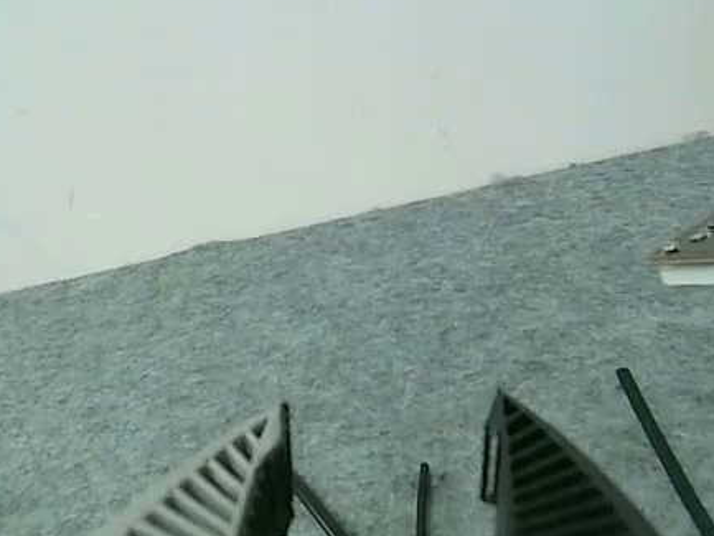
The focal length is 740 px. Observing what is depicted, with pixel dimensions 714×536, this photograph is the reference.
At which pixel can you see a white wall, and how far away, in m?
[347,60], 0.416 m

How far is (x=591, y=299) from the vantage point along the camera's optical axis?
1.108 ft

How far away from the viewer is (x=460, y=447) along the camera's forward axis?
27.8cm

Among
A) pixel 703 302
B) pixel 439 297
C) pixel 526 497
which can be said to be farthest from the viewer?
pixel 439 297

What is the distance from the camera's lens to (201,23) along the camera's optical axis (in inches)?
15.76

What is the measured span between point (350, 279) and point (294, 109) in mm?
106

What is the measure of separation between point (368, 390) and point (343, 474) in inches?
1.82

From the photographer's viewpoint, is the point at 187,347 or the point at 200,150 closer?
the point at 187,347

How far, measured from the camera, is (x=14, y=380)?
0.38m

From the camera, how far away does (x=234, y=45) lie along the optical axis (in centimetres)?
40.7

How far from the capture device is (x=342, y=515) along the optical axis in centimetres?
26.3

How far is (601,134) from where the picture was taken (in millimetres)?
449

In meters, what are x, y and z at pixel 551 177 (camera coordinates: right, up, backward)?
(0.117, 0.055, -0.448)

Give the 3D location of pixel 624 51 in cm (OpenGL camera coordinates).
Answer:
(15.2, 12.3, -42.6)

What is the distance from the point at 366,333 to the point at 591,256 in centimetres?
11.9

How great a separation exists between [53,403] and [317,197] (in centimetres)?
18.8

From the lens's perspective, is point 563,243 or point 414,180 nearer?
point 563,243

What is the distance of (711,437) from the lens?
25.7cm
